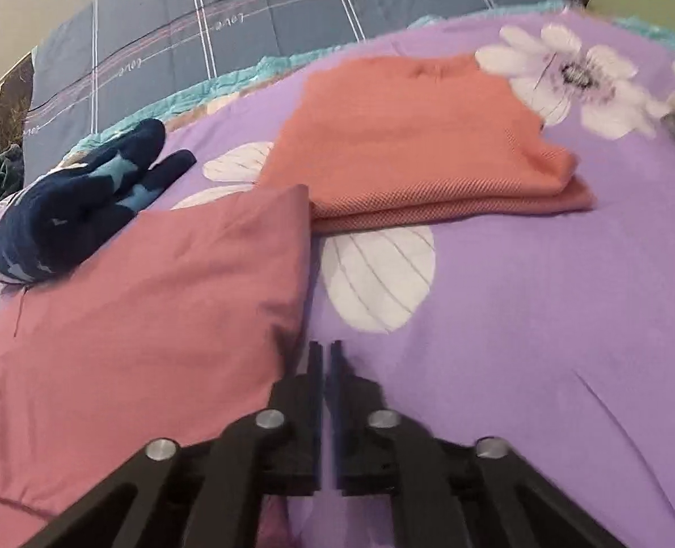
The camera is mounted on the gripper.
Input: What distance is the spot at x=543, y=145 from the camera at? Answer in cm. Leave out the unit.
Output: 15.9
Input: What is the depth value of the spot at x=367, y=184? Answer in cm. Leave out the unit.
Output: 17.3
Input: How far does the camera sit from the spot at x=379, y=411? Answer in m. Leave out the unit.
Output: 0.086
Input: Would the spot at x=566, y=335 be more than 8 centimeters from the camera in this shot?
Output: yes
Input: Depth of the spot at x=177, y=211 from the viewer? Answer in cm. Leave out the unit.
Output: 21.5
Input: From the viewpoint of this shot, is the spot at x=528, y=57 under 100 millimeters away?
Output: no
